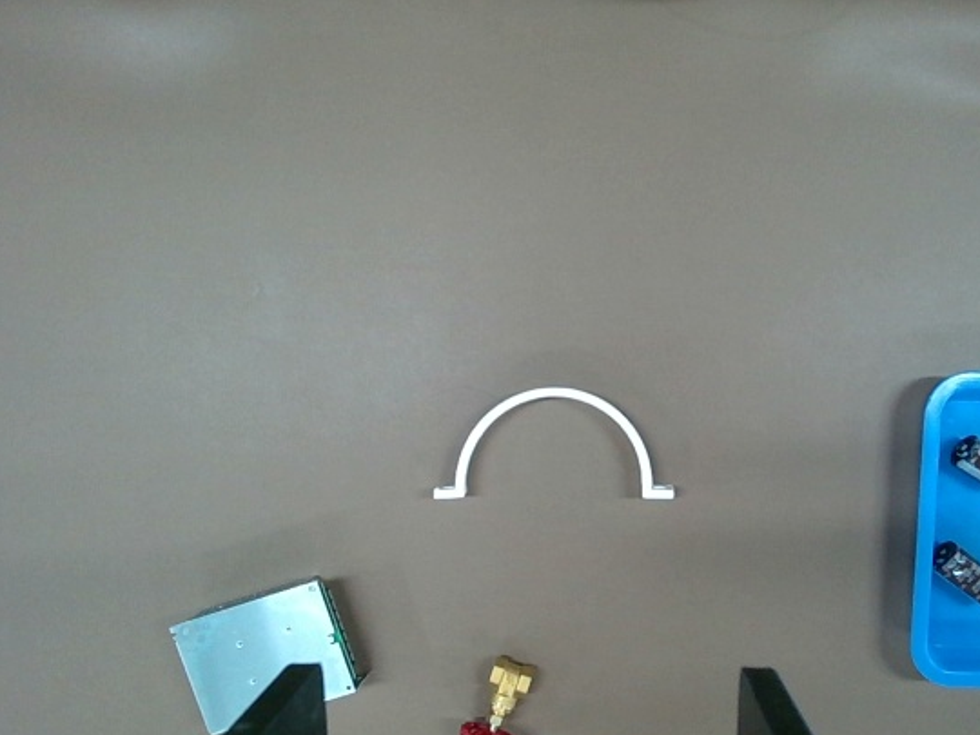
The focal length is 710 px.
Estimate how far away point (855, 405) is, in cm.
60.0
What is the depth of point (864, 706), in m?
0.618
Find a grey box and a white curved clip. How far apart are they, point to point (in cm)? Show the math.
Grey box: at (236, 645), depth ≈ 57.4 cm
White curved clip: at (652, 490), depth ≈ 57.8 cm
Gap in the image plane ≈ 36.4 cm
Depth gap = 57.8 - 57.4 = 0.4 cm
Distance = sqrt(gap in the image plane^2 + depth gap^2) = sqrt(36.4^2 + 0.4^2) = 36.4 cm
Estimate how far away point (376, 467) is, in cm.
60.2
